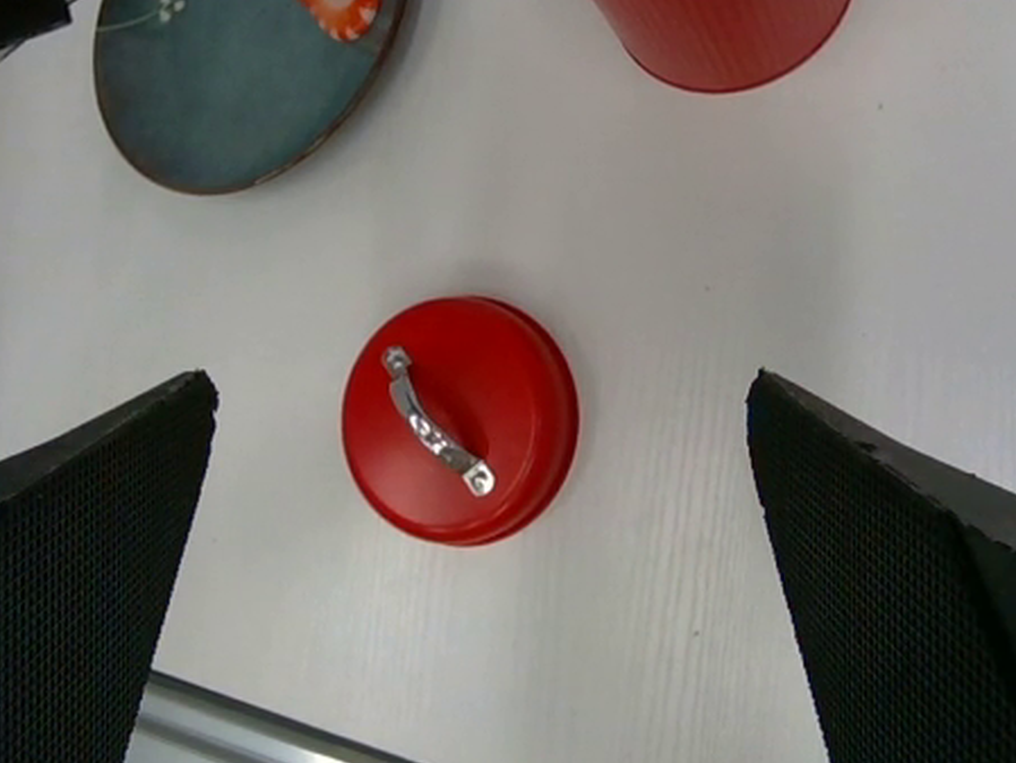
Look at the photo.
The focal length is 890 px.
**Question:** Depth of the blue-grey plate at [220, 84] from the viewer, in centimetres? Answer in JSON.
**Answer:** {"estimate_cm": 48.8}

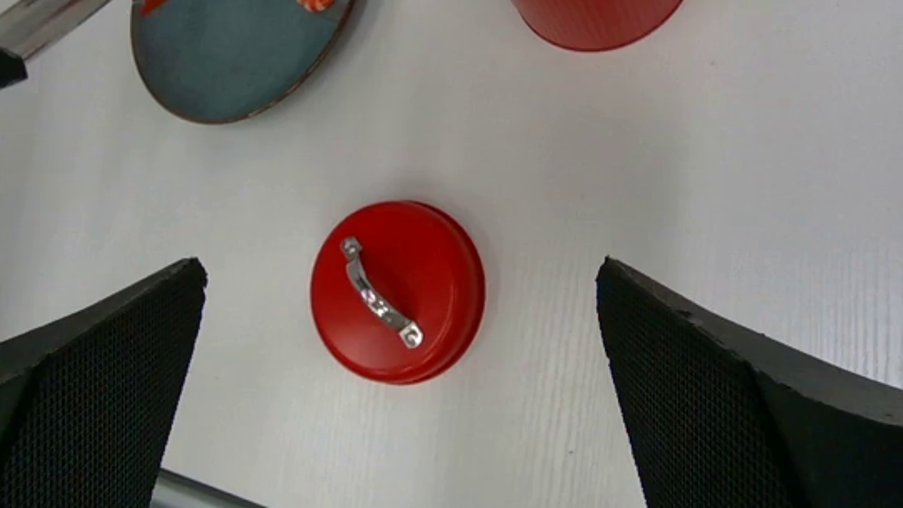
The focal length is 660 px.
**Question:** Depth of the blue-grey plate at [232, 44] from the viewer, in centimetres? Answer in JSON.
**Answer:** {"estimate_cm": 48.4}

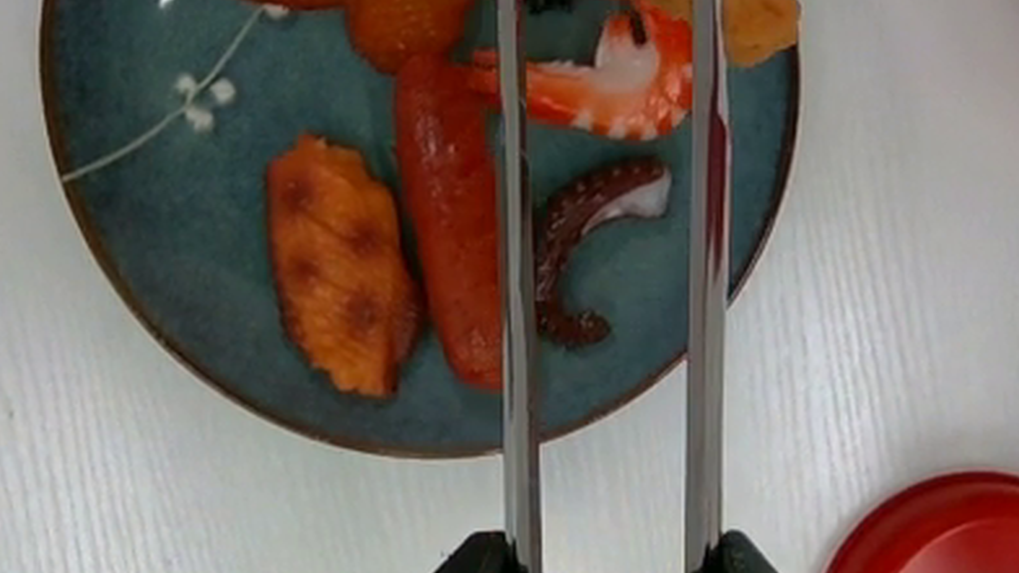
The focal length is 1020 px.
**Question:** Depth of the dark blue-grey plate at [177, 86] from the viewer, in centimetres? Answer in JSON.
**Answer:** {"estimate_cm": 29.1}

